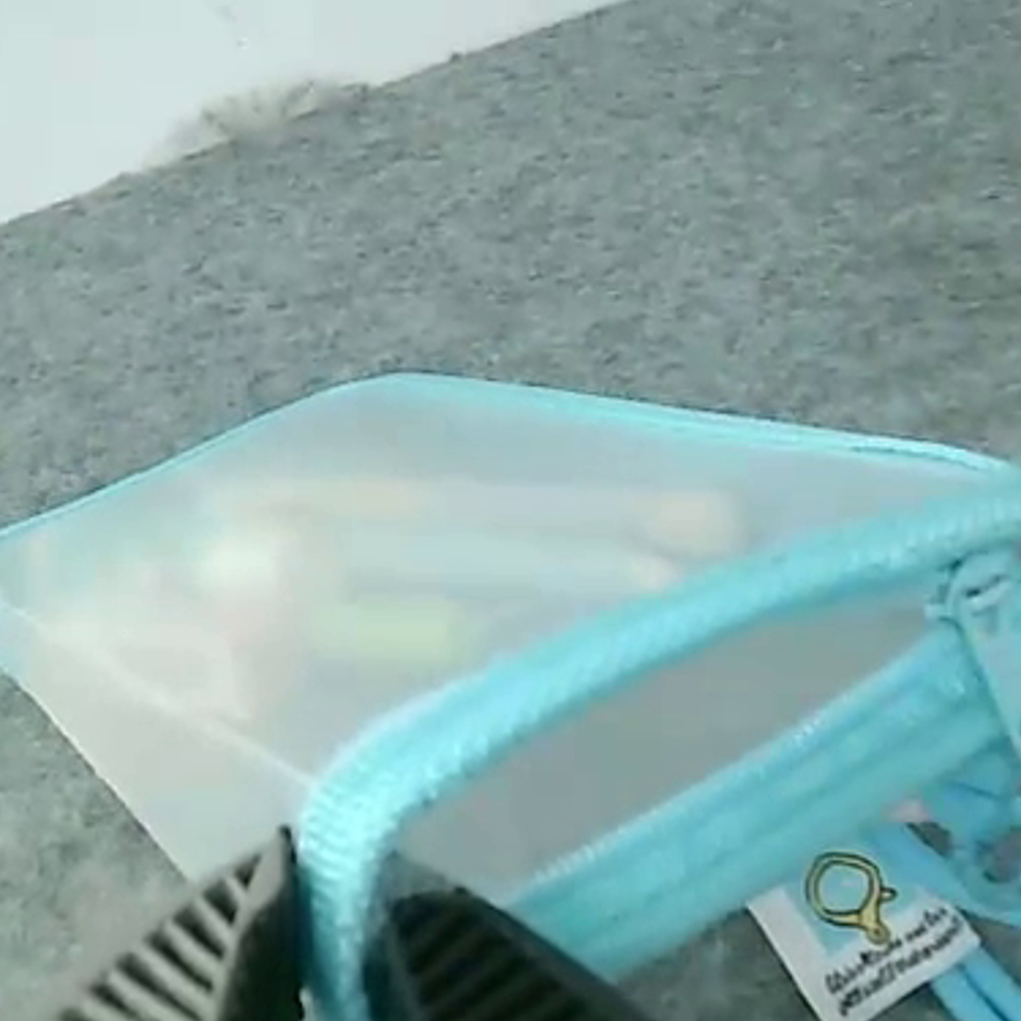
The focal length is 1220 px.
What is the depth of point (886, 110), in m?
0.334
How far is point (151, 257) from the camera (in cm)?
37.3
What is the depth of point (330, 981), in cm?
11.7
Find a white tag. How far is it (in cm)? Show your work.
Pixel: (859, 935)
Endpoints: (789, 976), (917, 888)
Size in pixels = √((917 - 789)² + (976 - 888)²) = 155 px
Real size ≈ 2.4 cm
Distance from the camera = focal length · real size / size in pixels = 1220 · 2.4 / 155 = 18.9 cm
